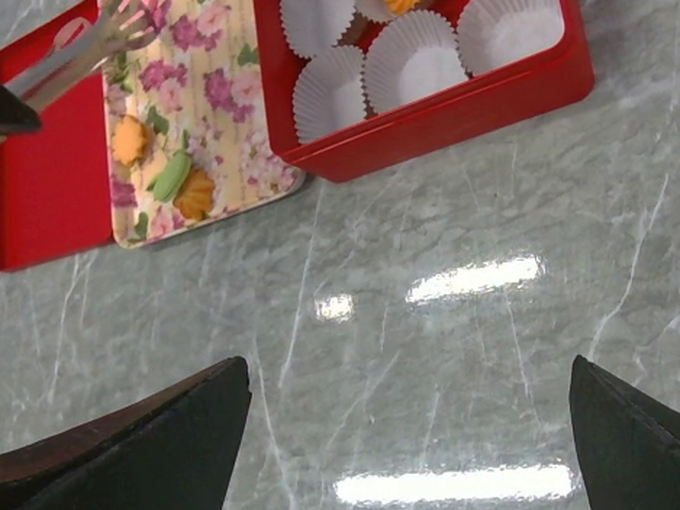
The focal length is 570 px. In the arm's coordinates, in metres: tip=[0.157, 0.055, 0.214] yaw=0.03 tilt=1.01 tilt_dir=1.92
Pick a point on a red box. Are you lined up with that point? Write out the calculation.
Red box: pixel (551, 80)
Spot straight below the gripper: (582, 351)
Offset right in the picture ≈ -0.006 m
Offset up in the picture ≈ 0.150 m
Picture right, in the arm's axes = (cos(yaw), sin(yaw)) = (cos(0.03), sin(0.03)) = (1.000, 0.030)
Picture up, in the arm's axes = (-sin(yaw), cos(yaw)) = (-0.030, 1.000)
Move = offset right × picture right + offset up × picture up = -0.006 × (1.000, 0.030) + 0.150 × (-0.030, 1.000) = (-0.010, 0.150) m
Goal = tip + move = (0.157, 0.055) + (-0.010, 0.150) = (0.147, 0.205) m
Length of the move = √((-0.010)² + 0.150²) = 0.150 m
Lined up (within 0.02 m)? 0.150 ≥ 0.02, so no
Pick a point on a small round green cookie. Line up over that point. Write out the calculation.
Small round green cookie: pixel (171, 178)
Spot straight below the gripper: (582, 351)
Offset right in the picture ≈ -0.317 m
Offset up in the picture ≈ 0.135 m
Picture right, in the arm's axes = (cos(yaw), sin(yaw)) = (cos(0.03), sin(0.03)) = (1.000, 0.030)
Picture up, in the arm's axes = (-sin(yaw), cos(yaw)) = (-0.030, 1.000)
Move = offset right × picture right + offset up × picture up = -0.317 × (1.000, 0.030) + 0.135 × (-0.030, 1.000) = (-0.321, 0.125) m
Goal = tip + move = (0.157, 0.055) + (-0.321, 0.125) = (-0.164, 0.180) m
Length of the move = √((-0.321)² + 0.125²) = 0.344 m
Already lined up (within 0.02 m)? 0.344 ≥ 0.02, so no
